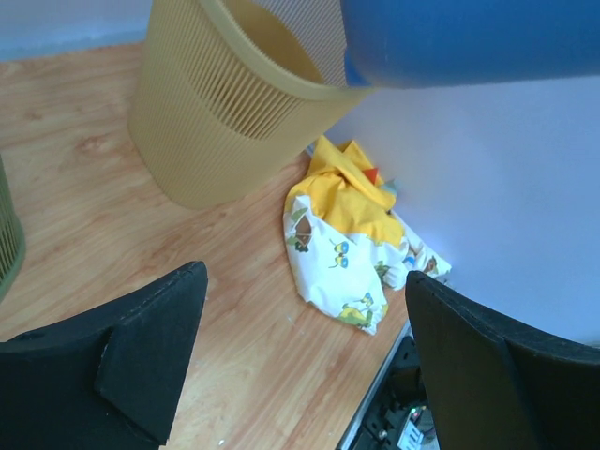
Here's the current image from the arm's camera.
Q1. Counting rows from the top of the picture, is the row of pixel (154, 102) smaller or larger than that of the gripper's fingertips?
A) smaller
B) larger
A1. A

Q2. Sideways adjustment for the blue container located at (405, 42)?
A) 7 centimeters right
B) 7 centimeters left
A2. A

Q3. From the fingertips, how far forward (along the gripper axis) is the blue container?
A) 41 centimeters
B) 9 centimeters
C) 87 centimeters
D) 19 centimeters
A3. D

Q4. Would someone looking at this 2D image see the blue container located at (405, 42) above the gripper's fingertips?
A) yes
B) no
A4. A

